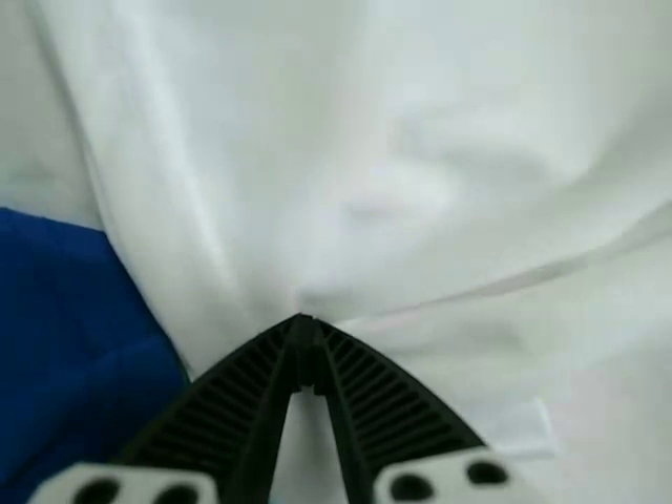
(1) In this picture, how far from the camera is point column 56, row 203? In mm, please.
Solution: 121 mm
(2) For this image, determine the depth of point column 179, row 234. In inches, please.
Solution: 4.7 in
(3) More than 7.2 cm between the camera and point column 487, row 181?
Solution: Yes
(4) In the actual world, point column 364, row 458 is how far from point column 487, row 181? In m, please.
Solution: 0.071 m
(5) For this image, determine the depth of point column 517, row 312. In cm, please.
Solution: 12.2 cm
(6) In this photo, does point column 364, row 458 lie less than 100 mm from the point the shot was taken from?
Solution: Yes
